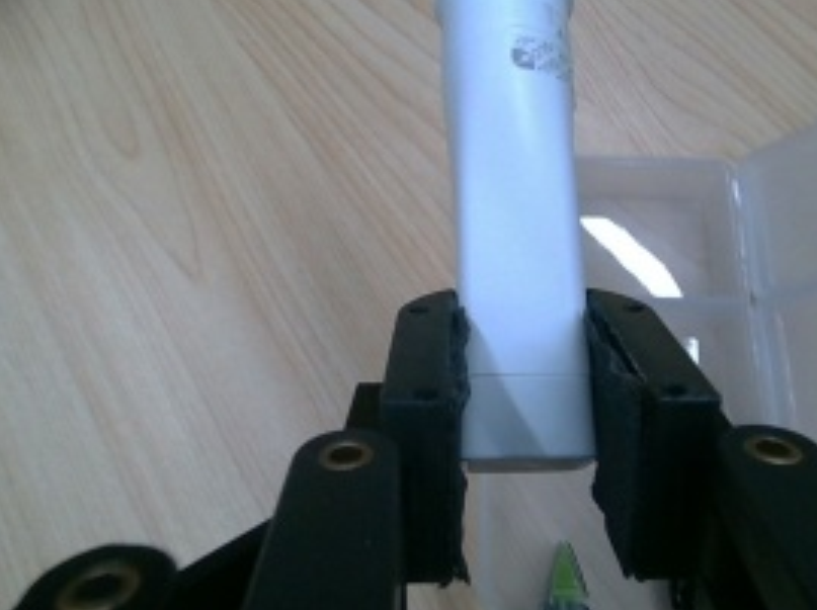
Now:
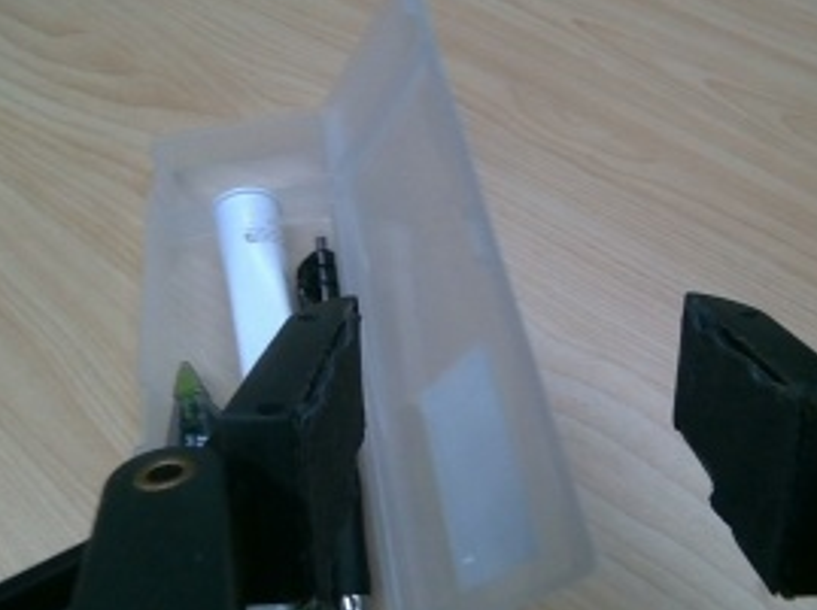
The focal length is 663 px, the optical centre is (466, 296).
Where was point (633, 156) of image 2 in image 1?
out of view
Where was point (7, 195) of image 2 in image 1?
[294, 144]
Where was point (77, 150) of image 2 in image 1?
[390, 97]
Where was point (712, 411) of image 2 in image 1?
on the gripper
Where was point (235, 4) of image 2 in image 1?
out of view
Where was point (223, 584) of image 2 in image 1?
on the gripper
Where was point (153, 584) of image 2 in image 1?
on the gripper
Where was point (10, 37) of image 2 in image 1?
out of view
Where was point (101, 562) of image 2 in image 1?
on the gripper
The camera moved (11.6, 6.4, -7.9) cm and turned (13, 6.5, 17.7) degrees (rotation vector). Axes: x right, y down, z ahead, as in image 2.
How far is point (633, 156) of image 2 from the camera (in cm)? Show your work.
Same point in image 1: out of view, so can't triangulate
Estimated depth ≈ 28.9 cm
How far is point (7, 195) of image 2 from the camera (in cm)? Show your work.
Same point in image 1: (294, 144)
Lens distortion: small
Without the rotation = (294, 144) rotated by (-13, -6.5, -17.7) degrees = (199, 364)
Parallax in x = 199 - 7 = 192 px
Pixels from centre = 199 - 466 = -267 px
Depth = (focal length · move right - pixels from centre · move ahead) / parallax = (663 · 11.6 - (-267) · (-7.9)) / 192 = (7690.8 - 2109.3) / 192 = 5581.5 / 192 = 29.1 cm
